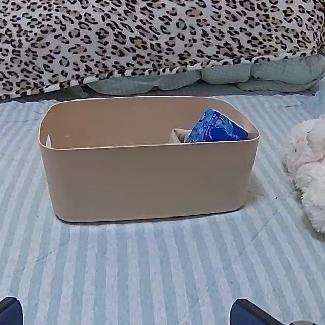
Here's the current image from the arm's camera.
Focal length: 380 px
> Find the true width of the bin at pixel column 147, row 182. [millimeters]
around 271 millimeters
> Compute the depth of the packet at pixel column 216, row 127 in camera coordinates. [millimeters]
around 508 millimeters
